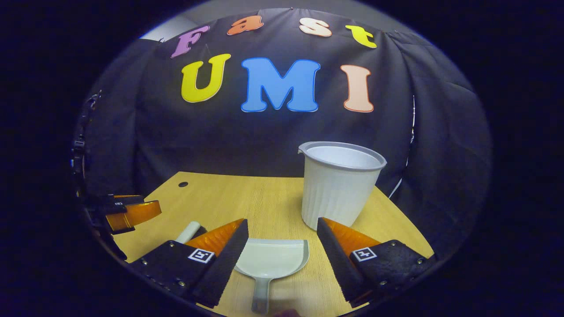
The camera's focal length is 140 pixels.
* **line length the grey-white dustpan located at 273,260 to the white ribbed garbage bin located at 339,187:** 0.249 m.
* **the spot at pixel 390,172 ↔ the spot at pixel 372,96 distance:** 0.534 m.
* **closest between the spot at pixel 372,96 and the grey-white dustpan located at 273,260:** The grey-white dustpan located at 273,260.
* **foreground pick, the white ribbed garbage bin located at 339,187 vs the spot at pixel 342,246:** The spot at pixel 342,246.
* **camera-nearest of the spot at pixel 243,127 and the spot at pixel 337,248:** The spot at pixel 337,248.
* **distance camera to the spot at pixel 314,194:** 0.322 m.
